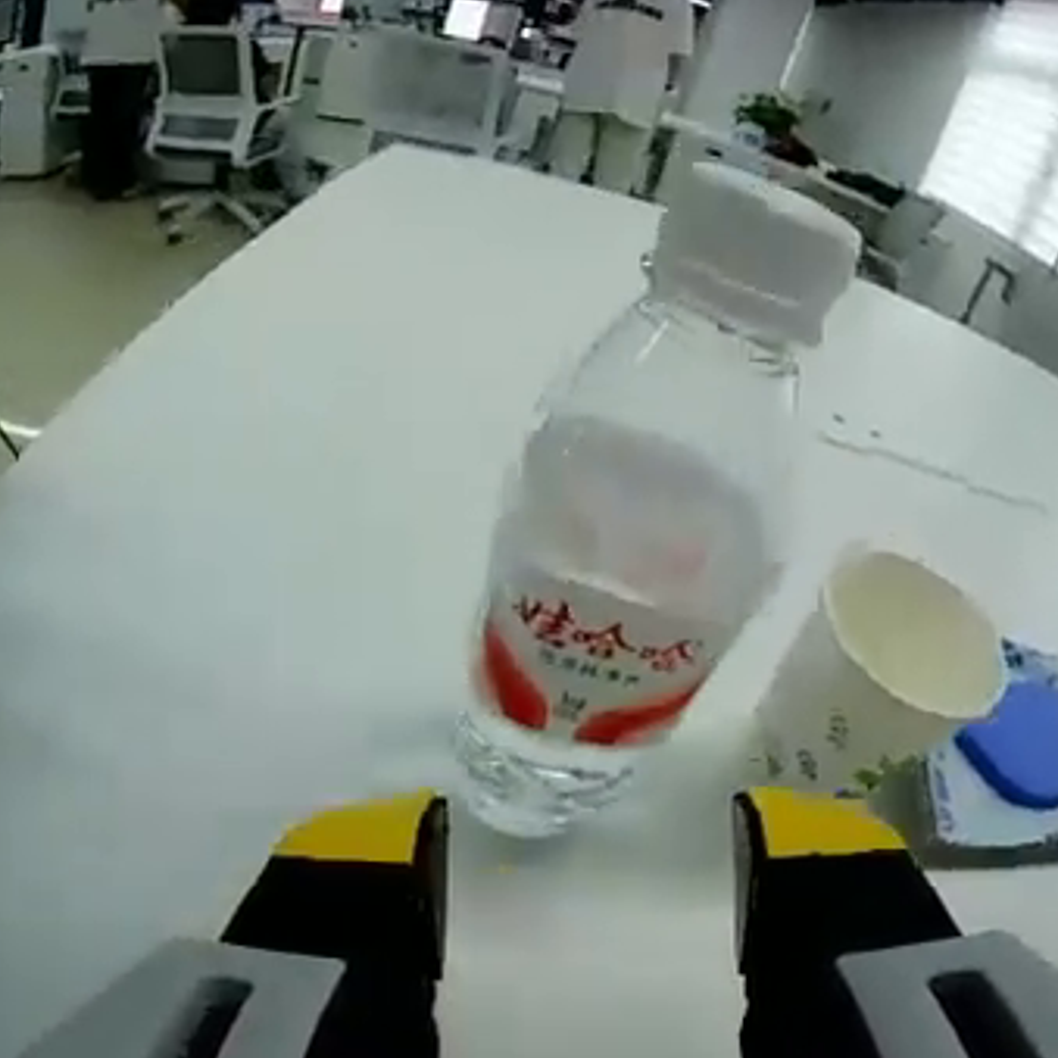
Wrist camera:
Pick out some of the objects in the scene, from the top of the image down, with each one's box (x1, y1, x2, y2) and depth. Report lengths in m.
- white office chair: [147, 28, 296, 243], 1.788 m
- green potted plant: [733, 94, 811, 162], 3.111 m
- clear plastic water bottle: [456, 162, 858, 836], 0.106 m
- white office chair: [861, 193, 949, 296], 2.864 m
- white paper cup: [758, 549, 1005, 796], 0.211 m

